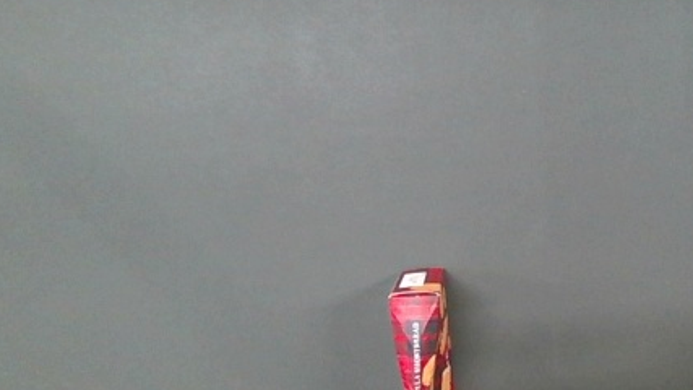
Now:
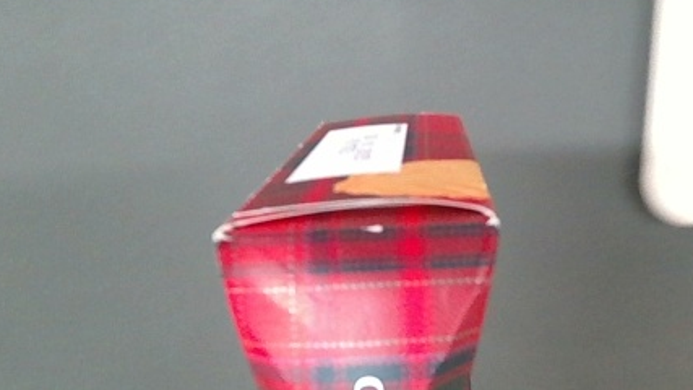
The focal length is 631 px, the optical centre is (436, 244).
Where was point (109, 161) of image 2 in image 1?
[326, 132]
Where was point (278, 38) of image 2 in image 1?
[451, 34]
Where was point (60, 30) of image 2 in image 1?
[298, 39]
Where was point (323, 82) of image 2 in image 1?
[483, 62]
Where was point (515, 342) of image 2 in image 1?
[634, 255]
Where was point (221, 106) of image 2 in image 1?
[409, 85]
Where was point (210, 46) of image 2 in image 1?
[402, 43]
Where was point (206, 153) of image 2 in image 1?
[398, 121]
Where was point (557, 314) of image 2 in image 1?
[665, 229]
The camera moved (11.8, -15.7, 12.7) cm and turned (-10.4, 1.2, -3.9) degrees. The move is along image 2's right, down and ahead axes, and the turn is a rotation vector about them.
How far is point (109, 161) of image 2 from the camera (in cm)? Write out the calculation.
Match in image 1: (326, 132)
Lens distortion: small
With the camera's turn undone = (326, 132) rotated by (10.4, -1.2, 3.9) degrees = (319, 0)
Shift in x = 319 - 109 = 210 px
Pixels from centre = 319 - 436 = -117 px
Depth = (focal length * move right - pixels from centre * move ahead) / shift = (631 * 11.8 - (-117) * 12.7) / 210 = (7445.8 - (-1485.9)) / 210 = 8931.7 / 210 = 42.5 cm
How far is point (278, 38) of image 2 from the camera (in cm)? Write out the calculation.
Match in image 1: (451, 34)
Lens distortion: small
With the camera's turn undone = (451, 34) rotated by (10.4, -1.2, 3.9) degrees = (458, -102)
Shift in x = 458 - 278 = 180 px
Pixels from centre = 458 - 436 = 22 px
Depth = (focal length * move right - pixels from centre * move ahead) / shift = (631 * 11.8 - 22 * 12.7) / 180 = (7445.8 - 279.4) / 180 = 7166.4 / 180 = 39.8 cm
